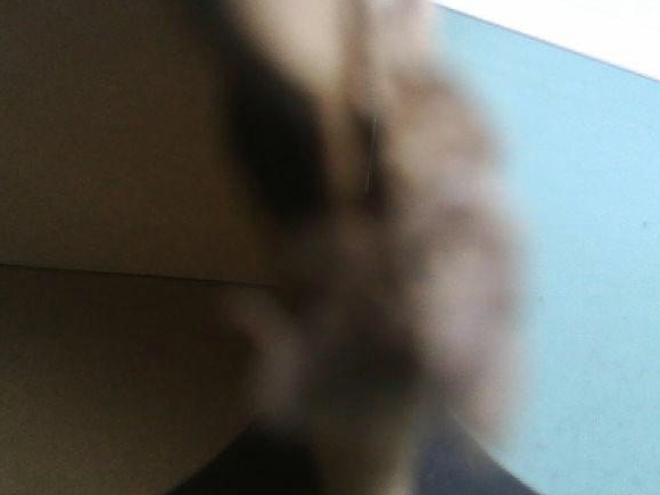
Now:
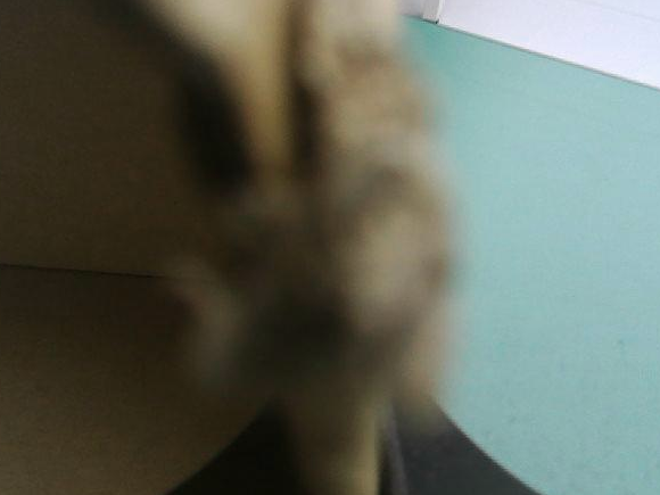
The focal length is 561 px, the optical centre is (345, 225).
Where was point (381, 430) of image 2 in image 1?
on the gripper
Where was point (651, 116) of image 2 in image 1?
[572, 86]
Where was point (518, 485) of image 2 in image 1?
on the gripper
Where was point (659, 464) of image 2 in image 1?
[576, 407]
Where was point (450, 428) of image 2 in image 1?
on the gripper
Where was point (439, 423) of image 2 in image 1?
on the gripper
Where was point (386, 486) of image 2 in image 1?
on the gripper
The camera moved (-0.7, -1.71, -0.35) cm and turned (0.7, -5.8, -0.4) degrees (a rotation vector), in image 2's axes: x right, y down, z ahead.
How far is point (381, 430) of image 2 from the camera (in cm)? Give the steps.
Match in image 1: it moves with the camera, so can't triangulate
Estimated depth ≈ 8.4 cm
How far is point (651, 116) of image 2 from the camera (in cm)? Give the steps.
Match in image 1: (572, 86)
Lens distortion: small
Without the rotation = (572, 86) rotated by (-0.7, 5.8, 0.4) degrees = (641, 89)
Parallax in y = 89 - 116 = -27 px
Pixels from centre = 89 - 225 = -136 px
Depth = (focal length × move down - pixels from centre × move ahead) / parallax = (561 × (-1.71) - (-136) × (-0.35)) / (-27) = (-959.31 - 47.6) / (-27) = -1006.91 / (-27) = 37.3 cm
